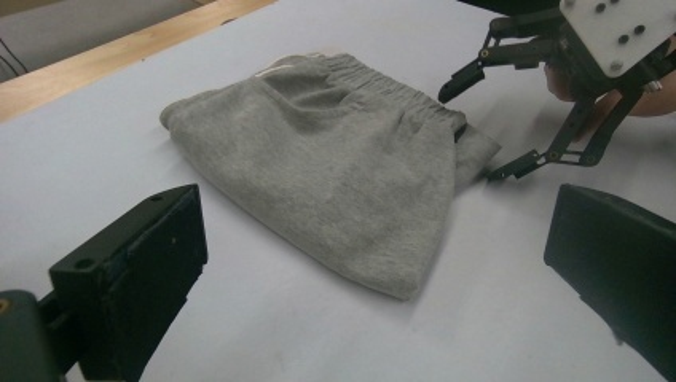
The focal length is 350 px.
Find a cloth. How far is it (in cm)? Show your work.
Pixel: (318, 140)
Endpoints: (216, 90), (446, 219)
Apparent span = √((446 - 216)² + (219 - 90)²) = 264 px
True span ≈ 20.3 cm
Depth = focal length · true span / apparent span = 350 · 20.3 / 264 = 26.9 cm
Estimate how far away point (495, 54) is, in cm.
26.4
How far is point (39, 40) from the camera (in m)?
1.657
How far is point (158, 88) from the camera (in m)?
0.340
